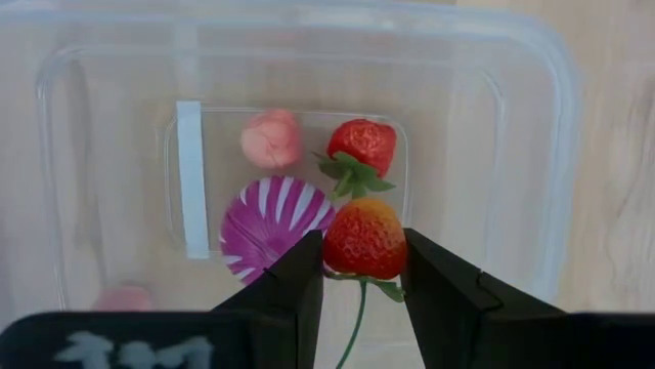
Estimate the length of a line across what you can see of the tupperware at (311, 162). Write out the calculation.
Actual span ~ 29.3 cm
Edges: (30, 162), (574, 162)
Apparent span = 574 - 30 = 544 px
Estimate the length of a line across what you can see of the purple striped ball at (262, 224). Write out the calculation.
Actual span ~ 4.8 cm
Edges: (222, 253), (314, 187)
Apparent span = sqrt((314 - 222)**2 + (253 - 187)**2) = 113 px
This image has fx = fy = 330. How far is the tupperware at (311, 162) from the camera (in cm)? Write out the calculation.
Depth = focal length * actual span / apparent span = 330 * 29.3 / 544 = 17.8 cm
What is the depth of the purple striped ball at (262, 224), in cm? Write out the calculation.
Depth = focal length * actual span / apparent span = 330 * 4.8 / 113 = 14.0 cm
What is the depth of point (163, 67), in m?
0.164
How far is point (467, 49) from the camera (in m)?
0.172
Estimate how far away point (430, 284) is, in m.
0.078
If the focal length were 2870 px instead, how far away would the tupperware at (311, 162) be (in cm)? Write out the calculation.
Depth = focal length * actual span / apparent span = 2870 * 29.3 / 544 = 154.6 cm
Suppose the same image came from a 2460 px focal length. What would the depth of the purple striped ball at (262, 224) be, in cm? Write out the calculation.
Depth = focal length * actual span / apparent span = 2460 * 4.8 / 113 = 104.5 cm
